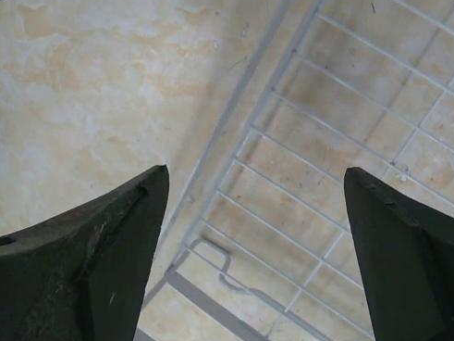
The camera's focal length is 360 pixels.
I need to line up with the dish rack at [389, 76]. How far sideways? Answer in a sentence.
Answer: I need to move sideways to line up with the dish rack, and the move is 8.9 centimeters to the right.
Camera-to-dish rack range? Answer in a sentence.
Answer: The image puts the dish rack at a depth of 24.8 centimeters.
